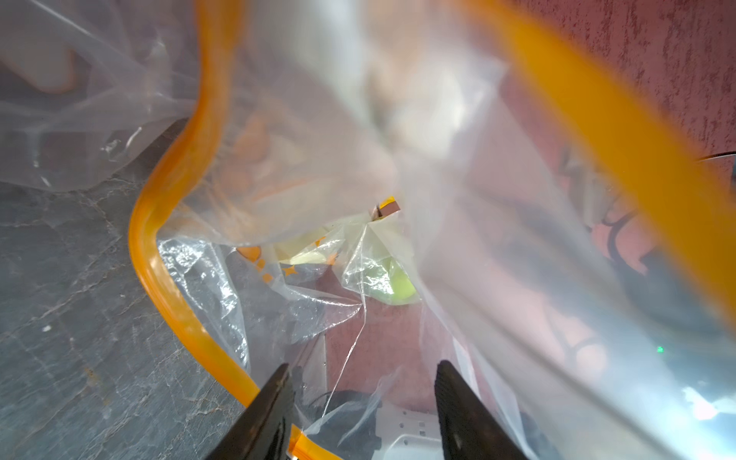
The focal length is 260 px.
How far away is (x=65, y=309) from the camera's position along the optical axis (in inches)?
5.50

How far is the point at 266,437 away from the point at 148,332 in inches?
7.01

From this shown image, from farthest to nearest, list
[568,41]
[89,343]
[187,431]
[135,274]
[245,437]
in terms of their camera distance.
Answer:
[568,41] > [187,431] > [135,274] > [89,343] > [245,437]

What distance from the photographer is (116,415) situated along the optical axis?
16.6cm

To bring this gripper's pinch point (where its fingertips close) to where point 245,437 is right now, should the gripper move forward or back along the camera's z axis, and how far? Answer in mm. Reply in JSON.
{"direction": "back", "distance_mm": 32}

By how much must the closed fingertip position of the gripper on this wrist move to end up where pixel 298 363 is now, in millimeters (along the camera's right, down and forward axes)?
(-91, 121, 255)

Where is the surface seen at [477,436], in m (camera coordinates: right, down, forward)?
(0.027, 0.047, 0.063)

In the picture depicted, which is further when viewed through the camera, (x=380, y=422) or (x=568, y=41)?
(x=568, y=41)

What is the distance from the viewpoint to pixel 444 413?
0.086 meters

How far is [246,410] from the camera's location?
0.236 feet

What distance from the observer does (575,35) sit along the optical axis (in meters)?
0.567

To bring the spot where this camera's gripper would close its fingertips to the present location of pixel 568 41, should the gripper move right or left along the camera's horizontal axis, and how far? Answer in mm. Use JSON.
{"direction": "right", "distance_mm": 449}

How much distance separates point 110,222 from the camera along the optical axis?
0.534 ft

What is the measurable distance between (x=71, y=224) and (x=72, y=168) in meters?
0.029

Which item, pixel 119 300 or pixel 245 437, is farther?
pixel 119 300

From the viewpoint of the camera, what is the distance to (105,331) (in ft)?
0.523

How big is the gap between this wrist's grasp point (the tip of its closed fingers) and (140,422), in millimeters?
196

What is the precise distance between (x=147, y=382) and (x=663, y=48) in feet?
3.270

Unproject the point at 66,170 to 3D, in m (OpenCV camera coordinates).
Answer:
(-0.162, -0.030, 0.140)

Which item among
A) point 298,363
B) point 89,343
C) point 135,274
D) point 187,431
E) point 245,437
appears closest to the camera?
point 245,437

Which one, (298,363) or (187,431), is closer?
(187,431)

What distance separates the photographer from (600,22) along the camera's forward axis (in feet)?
1.835

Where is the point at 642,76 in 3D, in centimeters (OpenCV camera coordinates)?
(60.8, -31.1, 56.5)

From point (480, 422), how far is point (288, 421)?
0.061 meters

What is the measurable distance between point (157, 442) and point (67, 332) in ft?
0.369

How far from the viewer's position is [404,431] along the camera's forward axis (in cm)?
36.1

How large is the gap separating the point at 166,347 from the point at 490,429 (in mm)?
237
